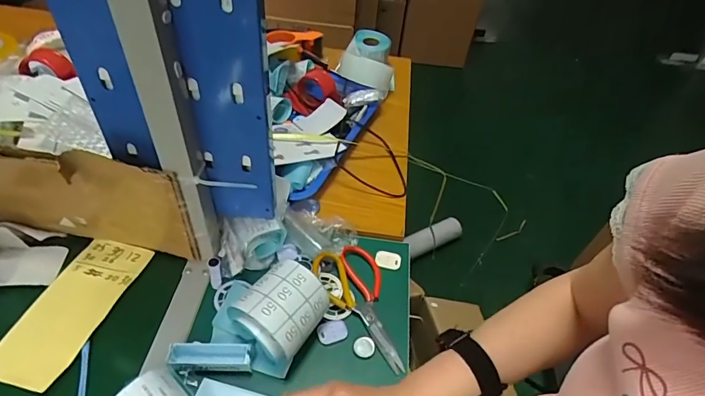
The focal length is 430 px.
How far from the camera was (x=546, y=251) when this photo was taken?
65.99 inches

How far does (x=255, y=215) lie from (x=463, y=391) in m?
0.39

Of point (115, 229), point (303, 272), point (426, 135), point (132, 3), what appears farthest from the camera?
point (426, 135)

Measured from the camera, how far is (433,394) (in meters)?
0.38

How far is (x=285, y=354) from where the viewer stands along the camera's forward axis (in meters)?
0.51

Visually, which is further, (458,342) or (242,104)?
(242,104)

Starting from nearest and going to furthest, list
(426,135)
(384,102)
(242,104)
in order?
1. (242,104)
2. (384,102)
3. (426,135)

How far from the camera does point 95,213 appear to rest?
607 mm

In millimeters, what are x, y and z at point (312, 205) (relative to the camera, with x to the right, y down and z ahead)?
(-68, 12, 736)

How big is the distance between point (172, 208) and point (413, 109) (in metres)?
0.98

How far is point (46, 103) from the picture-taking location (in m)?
0.64

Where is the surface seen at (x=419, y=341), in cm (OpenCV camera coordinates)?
(14.7, 31.9, 95.1)

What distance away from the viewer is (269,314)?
0.52 metres

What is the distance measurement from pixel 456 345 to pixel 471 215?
132.1 cm

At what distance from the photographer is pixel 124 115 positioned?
1.708 feet

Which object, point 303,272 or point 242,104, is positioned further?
point 303,272

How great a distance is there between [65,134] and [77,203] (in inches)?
3.92

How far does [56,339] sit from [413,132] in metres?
1.19

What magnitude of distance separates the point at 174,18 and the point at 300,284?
1.097 feet

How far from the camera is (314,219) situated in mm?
695

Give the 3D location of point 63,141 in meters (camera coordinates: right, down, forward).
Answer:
(-0.400, -0.078, 0.594)

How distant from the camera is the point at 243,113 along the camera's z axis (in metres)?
0.51

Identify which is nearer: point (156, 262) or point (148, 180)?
point (148, 180)
